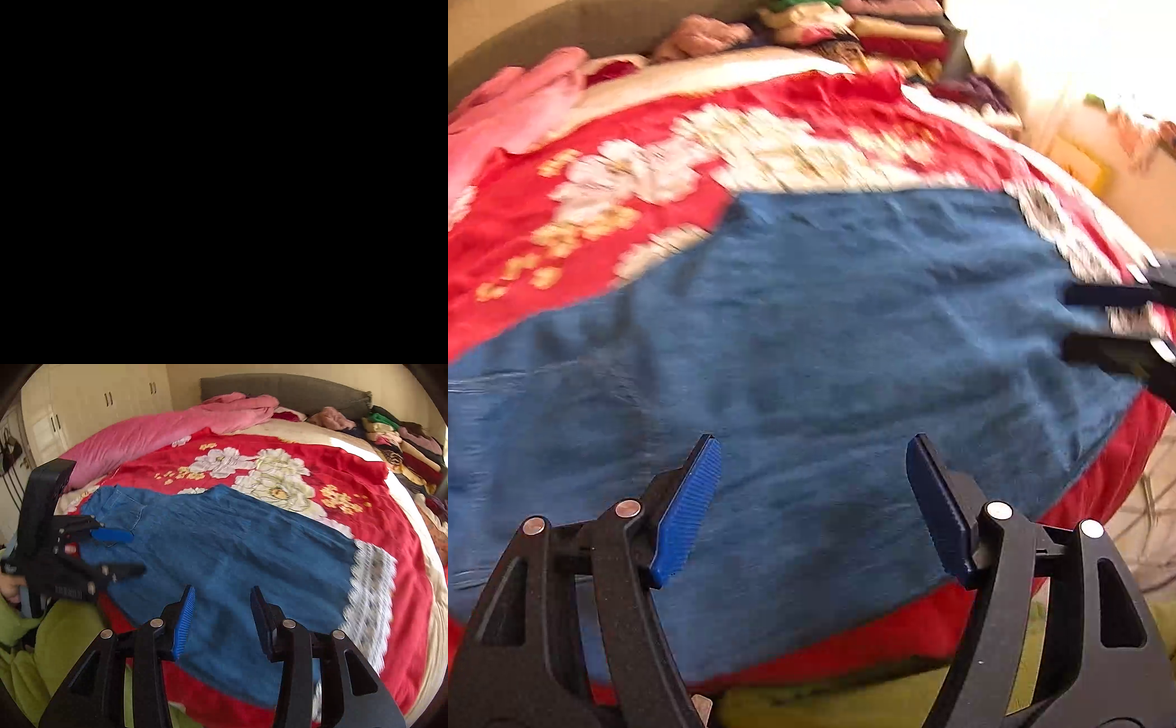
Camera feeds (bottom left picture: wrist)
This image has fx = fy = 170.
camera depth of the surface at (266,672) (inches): 4.6
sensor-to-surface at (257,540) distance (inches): 7.9
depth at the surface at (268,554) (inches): 7.3
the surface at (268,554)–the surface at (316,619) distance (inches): 3.5
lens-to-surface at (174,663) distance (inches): 5.4
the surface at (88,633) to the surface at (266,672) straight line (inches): 8.2
